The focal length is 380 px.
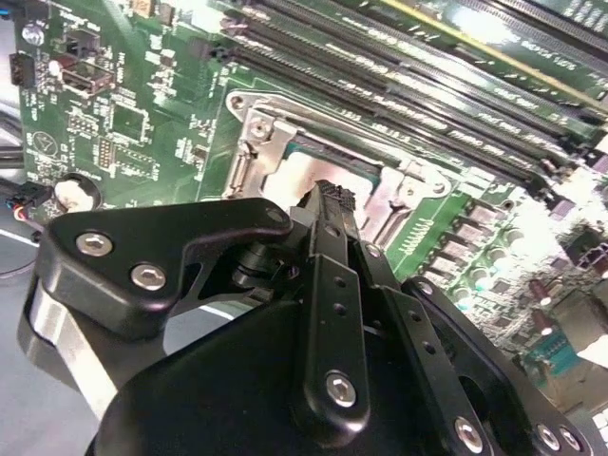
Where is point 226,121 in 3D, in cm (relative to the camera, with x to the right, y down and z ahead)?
(-3.3, -4.5, 16.2)

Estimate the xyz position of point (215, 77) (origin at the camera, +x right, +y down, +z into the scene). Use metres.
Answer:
(-0.035, -0.061, 0.153)

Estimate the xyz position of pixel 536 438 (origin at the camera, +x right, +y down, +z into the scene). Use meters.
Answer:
(0.048, 0.044, 0.076)

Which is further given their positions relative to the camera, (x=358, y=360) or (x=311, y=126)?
(x=311, y=126)

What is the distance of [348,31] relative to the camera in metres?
0.135

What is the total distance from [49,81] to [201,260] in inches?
5.29

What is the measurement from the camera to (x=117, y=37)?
149 millimetres

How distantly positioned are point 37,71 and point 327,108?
0.417ft

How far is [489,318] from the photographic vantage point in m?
0.204

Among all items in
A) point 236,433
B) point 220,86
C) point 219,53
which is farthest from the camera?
point 220,86

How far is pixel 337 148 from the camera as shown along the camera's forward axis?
0.518 ft

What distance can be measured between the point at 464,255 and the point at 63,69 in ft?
0.626

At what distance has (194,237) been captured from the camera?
8.5 centimetres

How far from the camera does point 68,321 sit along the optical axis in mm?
68

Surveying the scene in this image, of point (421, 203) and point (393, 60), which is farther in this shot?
point (421, 203)

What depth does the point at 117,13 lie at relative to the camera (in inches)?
5.69

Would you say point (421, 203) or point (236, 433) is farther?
point (421, 203)

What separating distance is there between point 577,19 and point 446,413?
5.32 inches

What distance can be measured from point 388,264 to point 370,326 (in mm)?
30

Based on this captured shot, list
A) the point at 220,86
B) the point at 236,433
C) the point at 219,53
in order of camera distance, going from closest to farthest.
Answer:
the point at 236,433 < the point at 219,53 < the point at 220,86

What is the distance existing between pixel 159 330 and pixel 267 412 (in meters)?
0.026

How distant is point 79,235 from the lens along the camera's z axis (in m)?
0.070

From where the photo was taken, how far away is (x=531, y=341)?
0.688ft
